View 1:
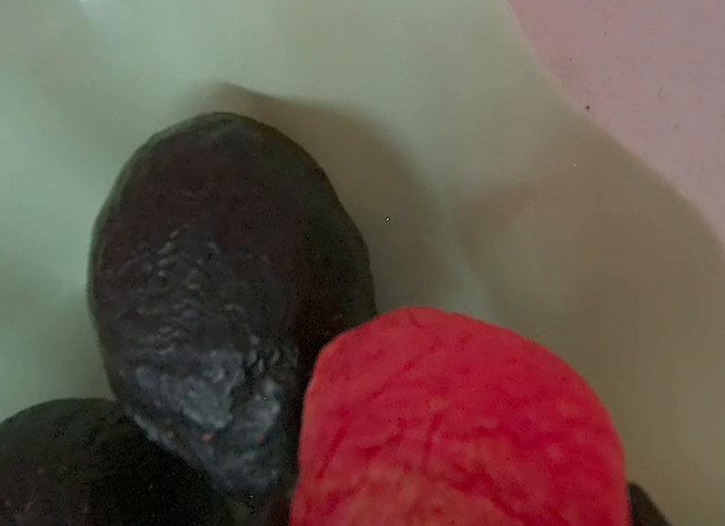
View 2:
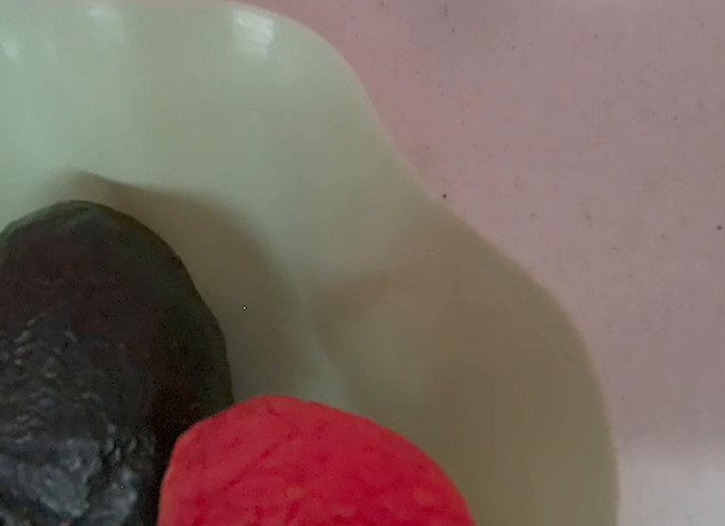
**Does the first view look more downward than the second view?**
yes

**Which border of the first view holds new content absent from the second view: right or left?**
left

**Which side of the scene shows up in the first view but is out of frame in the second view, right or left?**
left

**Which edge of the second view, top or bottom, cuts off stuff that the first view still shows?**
bottom

